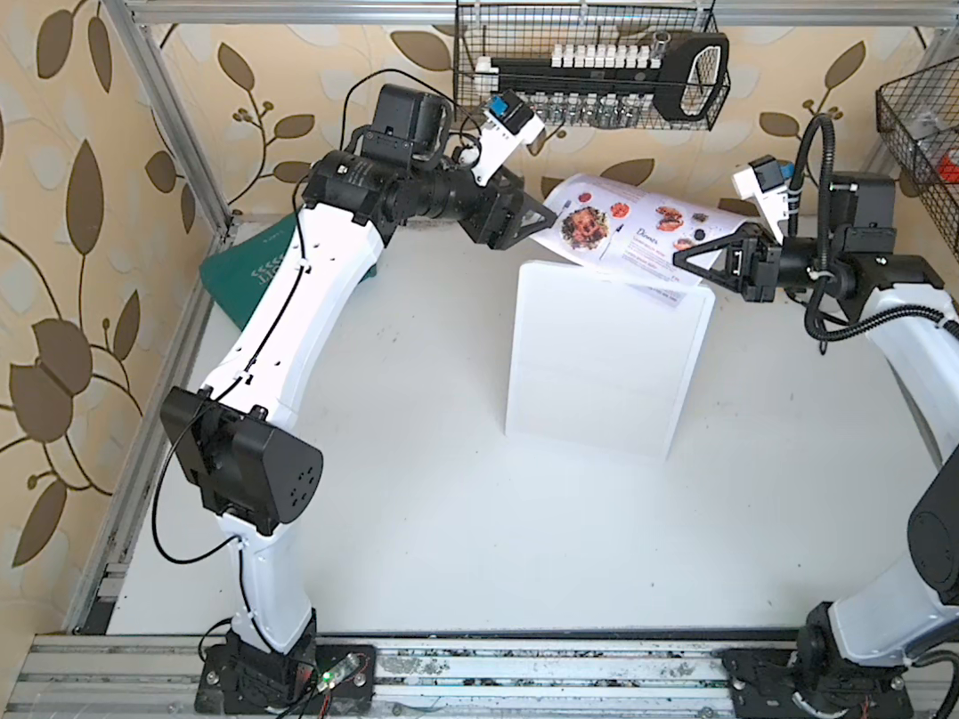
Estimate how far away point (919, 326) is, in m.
0.557
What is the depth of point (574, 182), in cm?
80.7
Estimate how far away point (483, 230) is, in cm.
67.1
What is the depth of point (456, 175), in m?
0.657
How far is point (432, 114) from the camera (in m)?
0.613
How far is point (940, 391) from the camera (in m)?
0.513
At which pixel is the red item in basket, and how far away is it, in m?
(956, 165), 0.820 m
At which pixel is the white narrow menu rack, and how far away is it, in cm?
(573, 336), 78.1 cm
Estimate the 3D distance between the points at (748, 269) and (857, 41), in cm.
52.0
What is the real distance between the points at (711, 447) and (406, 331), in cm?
50.2
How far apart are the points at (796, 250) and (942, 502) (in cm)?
29.3
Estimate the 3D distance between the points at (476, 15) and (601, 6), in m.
0.174
